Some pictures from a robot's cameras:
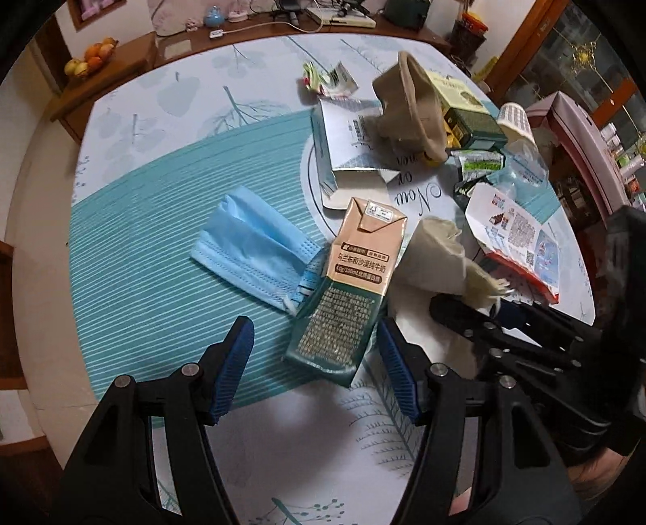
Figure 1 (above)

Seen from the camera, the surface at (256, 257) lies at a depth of 6.6 in.
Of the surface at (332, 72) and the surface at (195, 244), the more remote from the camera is the surface at (332, 72).
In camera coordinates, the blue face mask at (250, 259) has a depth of 6.6 in.
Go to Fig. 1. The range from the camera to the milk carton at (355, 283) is 5.2 in.
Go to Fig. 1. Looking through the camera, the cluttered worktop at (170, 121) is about 7.8 in away.
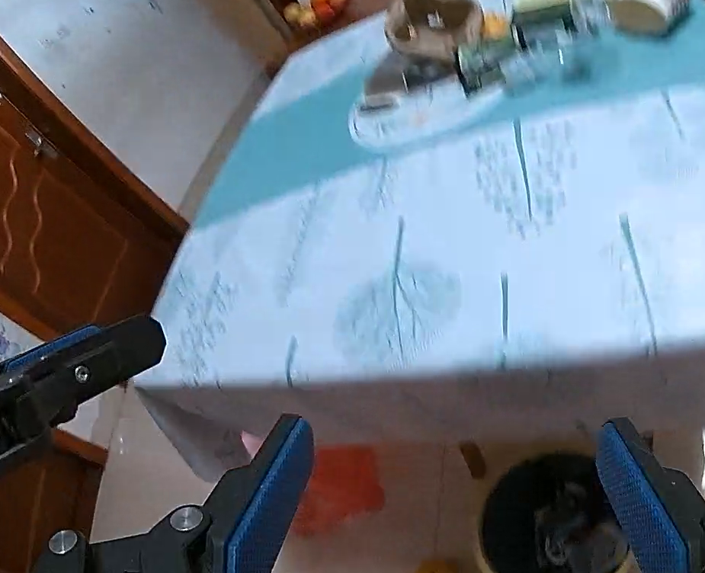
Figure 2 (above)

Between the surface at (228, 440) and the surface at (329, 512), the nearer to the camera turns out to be the surface at (228, 440).
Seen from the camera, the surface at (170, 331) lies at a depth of 19.9 in.
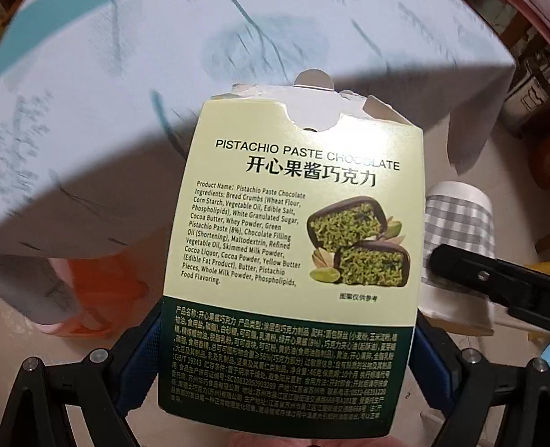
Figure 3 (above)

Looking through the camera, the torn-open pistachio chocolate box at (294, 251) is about 3.7 in away.
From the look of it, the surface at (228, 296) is 3.6 in from the camera.
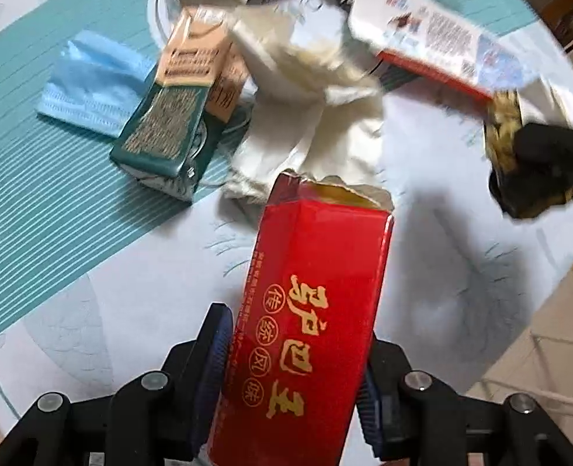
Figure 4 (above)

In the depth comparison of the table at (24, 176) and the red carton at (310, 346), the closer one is the red carton.
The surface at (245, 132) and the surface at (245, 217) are 1.9 in apart.
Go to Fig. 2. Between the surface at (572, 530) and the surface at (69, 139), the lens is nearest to the surface at (572, 530).
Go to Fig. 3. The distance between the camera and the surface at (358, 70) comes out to 6.4 in.
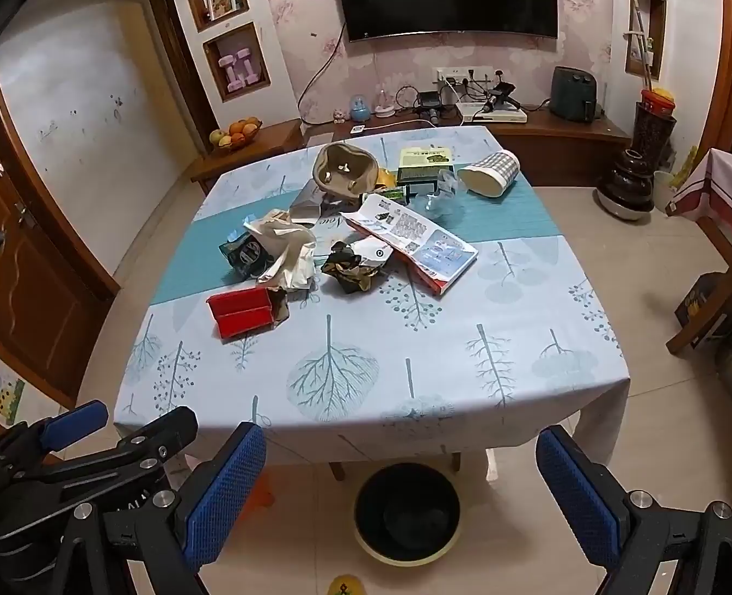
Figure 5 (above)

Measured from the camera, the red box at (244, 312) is 15.1 in away.
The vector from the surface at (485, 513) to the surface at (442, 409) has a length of 26.1 in.
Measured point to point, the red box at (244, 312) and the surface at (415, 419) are 9.1 in apart.
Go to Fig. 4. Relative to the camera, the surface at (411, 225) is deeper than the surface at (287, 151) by 1.4 in.
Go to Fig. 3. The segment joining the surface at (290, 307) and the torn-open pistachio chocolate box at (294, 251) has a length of 0.8 in.
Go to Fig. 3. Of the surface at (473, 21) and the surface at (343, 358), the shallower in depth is the surface at (343, 358).
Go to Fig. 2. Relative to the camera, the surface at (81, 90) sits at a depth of 79.3 in.
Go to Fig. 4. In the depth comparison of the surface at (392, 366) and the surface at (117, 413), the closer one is the surface at (117, 413).
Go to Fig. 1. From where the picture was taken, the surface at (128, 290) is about 6.0 in away.
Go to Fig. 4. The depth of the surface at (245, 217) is 7.7 in.
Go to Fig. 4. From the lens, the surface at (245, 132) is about 7.9 in away.
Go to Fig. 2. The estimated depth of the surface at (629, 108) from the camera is 12.2 in.
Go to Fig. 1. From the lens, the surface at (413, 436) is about 5.8 in away.
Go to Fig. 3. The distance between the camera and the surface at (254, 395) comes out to 3.4 in.
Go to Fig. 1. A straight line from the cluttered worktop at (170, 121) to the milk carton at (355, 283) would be 9.6 in long.
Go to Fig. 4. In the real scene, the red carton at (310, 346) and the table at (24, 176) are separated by 7.9 in, point to point.
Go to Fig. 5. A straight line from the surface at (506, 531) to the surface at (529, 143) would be 66.5 in long.
